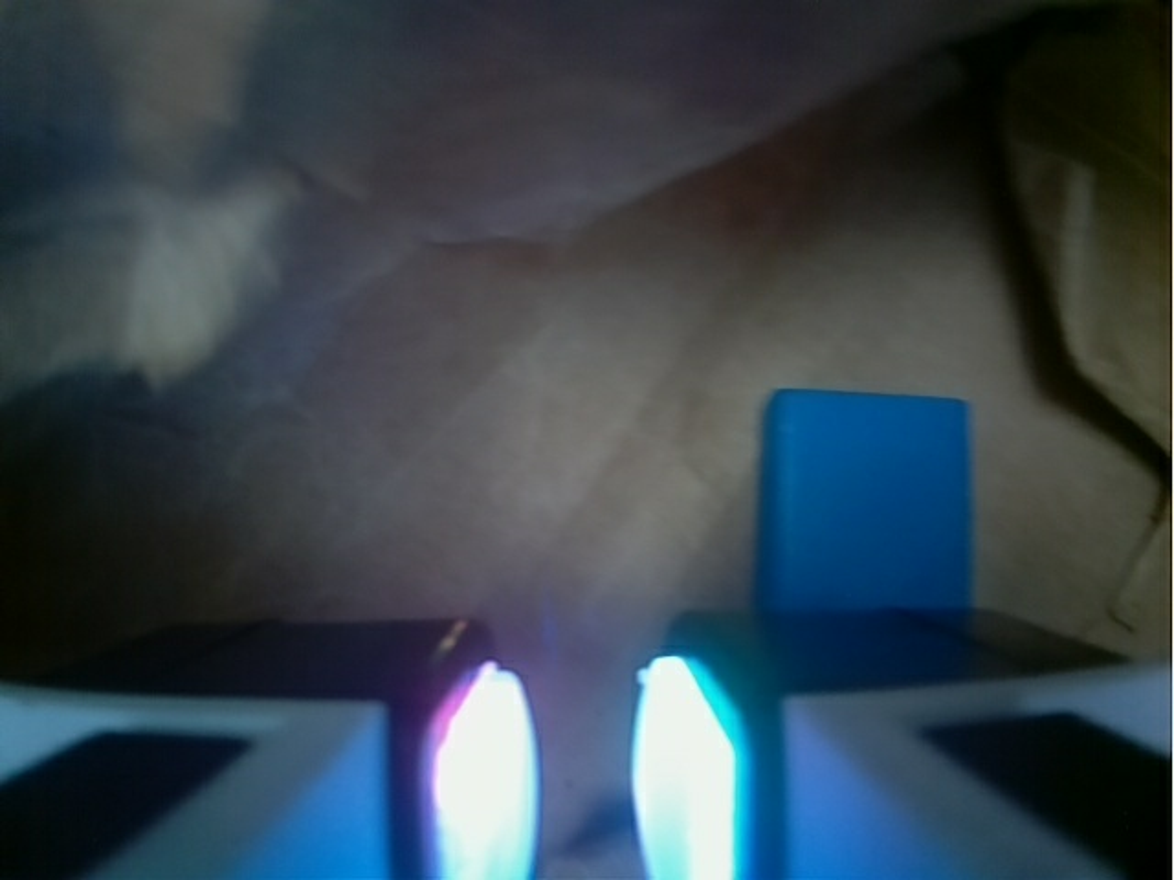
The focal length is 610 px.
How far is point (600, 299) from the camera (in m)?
0.099
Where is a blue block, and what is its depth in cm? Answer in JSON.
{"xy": [866, 472], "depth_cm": 8.7}
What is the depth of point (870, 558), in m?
0.085
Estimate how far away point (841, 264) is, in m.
0.106
